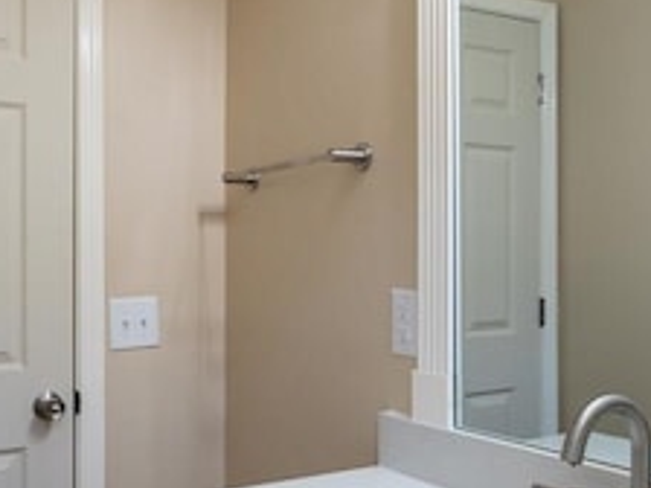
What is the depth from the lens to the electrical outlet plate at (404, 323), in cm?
150.3
